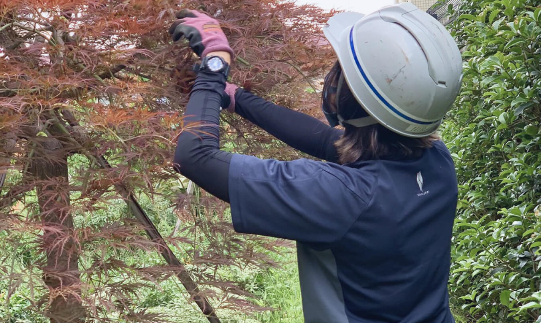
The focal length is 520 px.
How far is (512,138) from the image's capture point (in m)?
2.59

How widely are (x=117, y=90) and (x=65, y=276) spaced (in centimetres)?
59

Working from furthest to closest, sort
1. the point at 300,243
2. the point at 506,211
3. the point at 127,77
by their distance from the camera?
the point at 506,211 → the point at 127,77 → the point at 300,243

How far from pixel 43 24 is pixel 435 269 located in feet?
4.41

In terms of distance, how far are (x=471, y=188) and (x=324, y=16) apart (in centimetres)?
177

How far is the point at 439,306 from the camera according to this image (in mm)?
1512

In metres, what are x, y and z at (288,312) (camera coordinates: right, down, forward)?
(0.13, 1.11, 3.83)

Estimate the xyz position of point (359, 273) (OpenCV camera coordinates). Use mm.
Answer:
(237, 297, 1384)

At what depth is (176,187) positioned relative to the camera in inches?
121

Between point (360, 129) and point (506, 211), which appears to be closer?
point (360, 129)

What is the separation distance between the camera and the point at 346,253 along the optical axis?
1.35m

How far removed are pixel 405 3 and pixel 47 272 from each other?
4.35 ft

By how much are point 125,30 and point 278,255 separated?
3.75m

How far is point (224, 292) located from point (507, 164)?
5.03 ft

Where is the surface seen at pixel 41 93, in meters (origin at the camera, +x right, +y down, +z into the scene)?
(-0.62, -0.18, 1.40)

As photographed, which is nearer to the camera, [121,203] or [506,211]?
[121,203]

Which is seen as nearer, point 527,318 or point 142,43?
point 142,43

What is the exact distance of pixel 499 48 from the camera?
2.46m

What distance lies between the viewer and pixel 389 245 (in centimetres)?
135

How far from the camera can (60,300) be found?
179cm

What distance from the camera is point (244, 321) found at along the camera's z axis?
3586 mm

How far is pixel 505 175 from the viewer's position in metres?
2.71

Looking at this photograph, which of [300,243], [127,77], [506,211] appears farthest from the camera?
[506,211]
